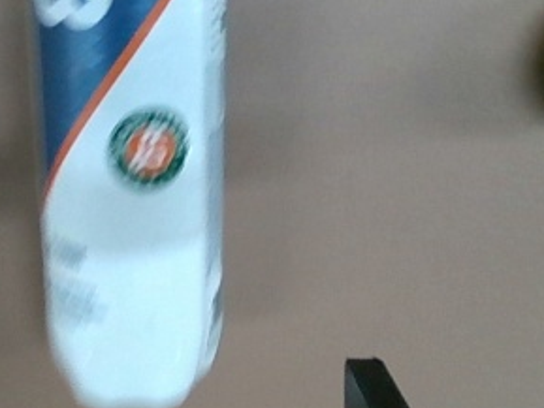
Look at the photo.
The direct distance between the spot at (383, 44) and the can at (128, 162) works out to 5.2 inches.
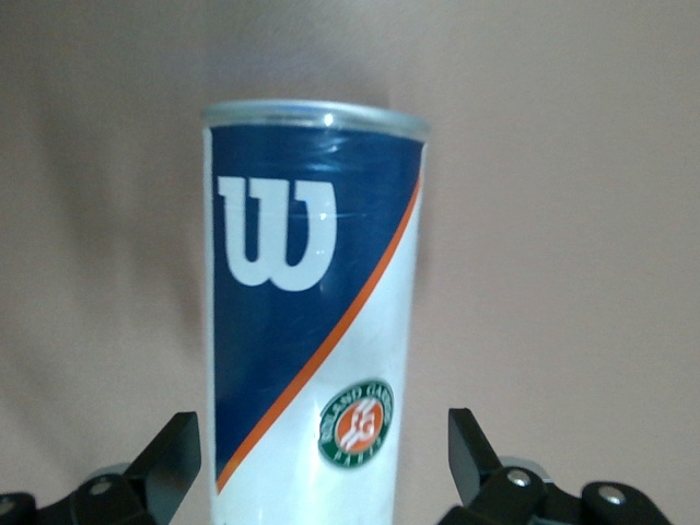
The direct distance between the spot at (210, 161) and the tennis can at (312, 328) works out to 2.3 inches.
